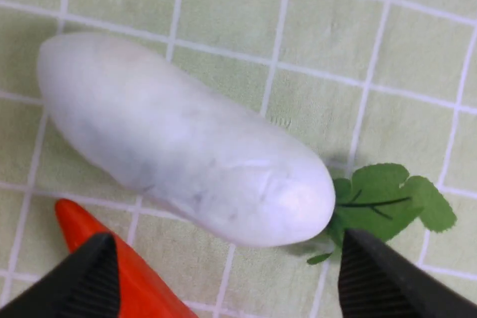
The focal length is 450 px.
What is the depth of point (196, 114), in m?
0.16
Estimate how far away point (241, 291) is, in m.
0.21
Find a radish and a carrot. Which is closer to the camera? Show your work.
Radish: at (184, 146), depth ≈ 15.9 cm
Carrot: at (148, 299), depth ≈ 18.4 cm
Comparison: 15.9 < 18.4
Closer to the camera: radish
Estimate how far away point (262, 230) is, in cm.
16.2
